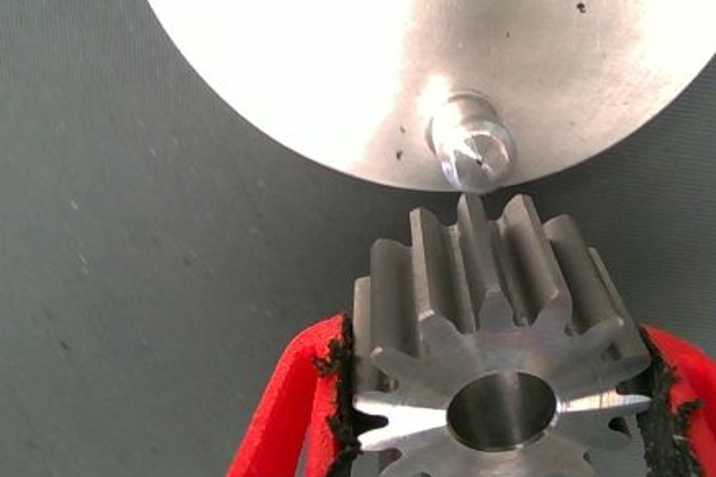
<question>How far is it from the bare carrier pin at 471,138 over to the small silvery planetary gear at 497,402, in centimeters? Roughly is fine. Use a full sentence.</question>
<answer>The segment joining the bare carrier pin at 471,138 and the small silvery planetary gear at 497,402 has a length of 5 cm.</answer>
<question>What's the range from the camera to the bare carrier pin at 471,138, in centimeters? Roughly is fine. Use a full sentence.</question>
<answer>From the lens, the bare carrier pin at 471,138 is about 12 cm away.</answer>
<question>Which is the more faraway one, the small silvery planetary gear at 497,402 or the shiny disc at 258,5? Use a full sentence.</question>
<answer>Seen from the camera, of the small silvery planetary gear at 497,402 and the shiny disc at 258,5 the further one is the shiny disc.</answer>
